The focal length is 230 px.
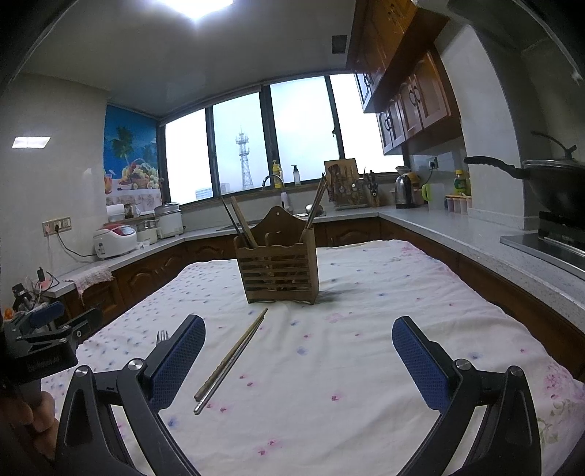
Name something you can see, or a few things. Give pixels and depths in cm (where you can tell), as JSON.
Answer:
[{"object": "stove", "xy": [551, 249]}, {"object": "holder", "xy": [277, 271], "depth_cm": 40.1}, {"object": "cloth-covered table", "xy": [384, 293], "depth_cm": 38.4}]

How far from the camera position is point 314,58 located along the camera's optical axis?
144.7cm

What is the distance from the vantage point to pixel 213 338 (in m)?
0.313

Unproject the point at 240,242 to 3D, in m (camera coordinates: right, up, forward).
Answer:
(-0.108, 0.015, 0.422)

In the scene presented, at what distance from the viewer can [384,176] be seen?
1758 mm

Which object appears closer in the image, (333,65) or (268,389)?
(268,389)

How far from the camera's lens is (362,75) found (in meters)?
1.363

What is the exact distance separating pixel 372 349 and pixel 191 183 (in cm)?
235.0

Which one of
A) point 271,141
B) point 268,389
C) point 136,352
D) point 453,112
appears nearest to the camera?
point 268,389

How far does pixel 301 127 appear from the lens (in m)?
1.852

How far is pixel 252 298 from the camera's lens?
430mm

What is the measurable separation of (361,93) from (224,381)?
215.6 centimetres

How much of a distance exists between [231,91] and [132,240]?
5.691 ft

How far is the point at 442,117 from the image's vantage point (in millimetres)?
712

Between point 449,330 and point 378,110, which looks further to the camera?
point 378,110

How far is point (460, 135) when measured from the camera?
2.865ft

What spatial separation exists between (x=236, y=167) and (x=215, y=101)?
80.9 cm

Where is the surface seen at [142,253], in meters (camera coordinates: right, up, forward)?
(-0.892, -0.020, 1.080)
